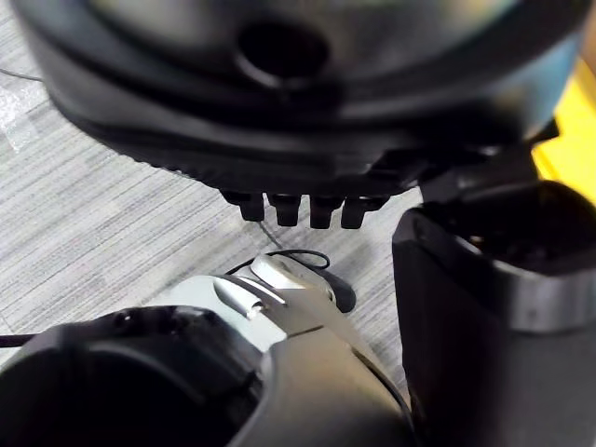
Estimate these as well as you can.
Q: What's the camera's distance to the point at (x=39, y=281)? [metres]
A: 0.612 m.
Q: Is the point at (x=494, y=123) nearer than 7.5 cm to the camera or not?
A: Yep.
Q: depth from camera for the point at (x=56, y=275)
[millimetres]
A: 614 mm.
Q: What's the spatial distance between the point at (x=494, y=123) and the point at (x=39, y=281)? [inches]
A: 33.7 in.
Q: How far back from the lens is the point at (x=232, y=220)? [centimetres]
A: 63.4 cm.
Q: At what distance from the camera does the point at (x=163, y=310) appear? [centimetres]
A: 8.2 cm.
